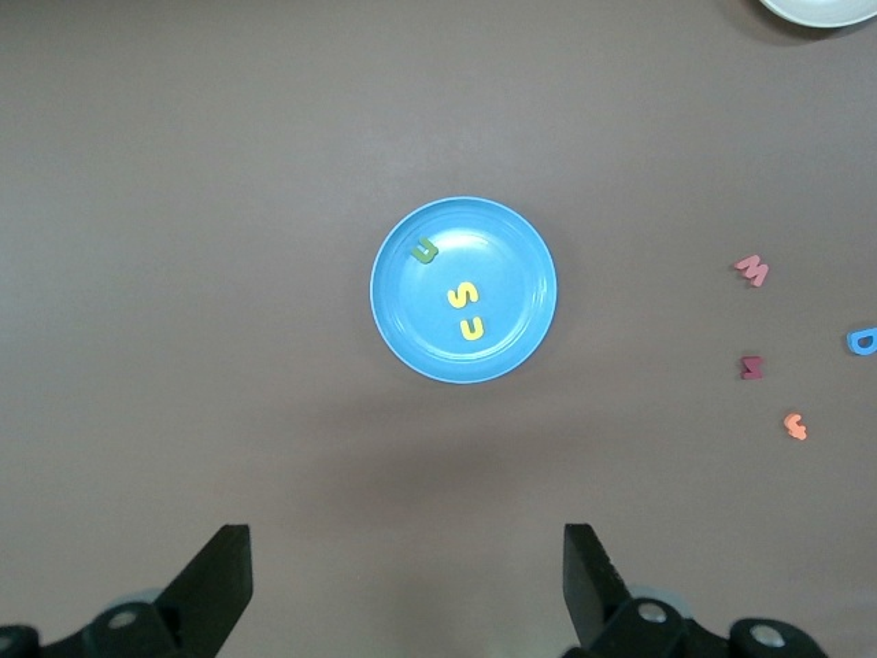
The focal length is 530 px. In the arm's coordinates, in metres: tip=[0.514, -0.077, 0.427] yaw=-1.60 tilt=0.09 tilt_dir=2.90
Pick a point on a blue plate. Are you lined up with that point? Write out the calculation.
Blue plate: pixel (463, 280)
Going straight down, the gripper lands at: (440, 325)
Error right in the picture ≈ 0.027 m
Error up in the picture ≈ 0.048 m
Picture right, in the arm's axes = (cos(yaw), sin(yaw)) = (cos(-1.60), sin(-1.60)) = (-0.029, -1.000)
Picture up, in the arm's axes = (-sin(yaw), cos(yaw)) = (1.000, -0.029)
Move = error right · picture right + error up · picture up = 0.027 · (-0.029, -1.000) + 0.048 · (1.000, -0.029) = (0.047, -0.028) m
Target = tip + move = (0.514, -0.077) + (0.047, -0.028) = (0.561, -0.105) m
Length of the move = √(0.047² + (-0.028)²) = 0.055 m
Lined up (within 0.02 m)? 0.055 ≥ 0.02, so no
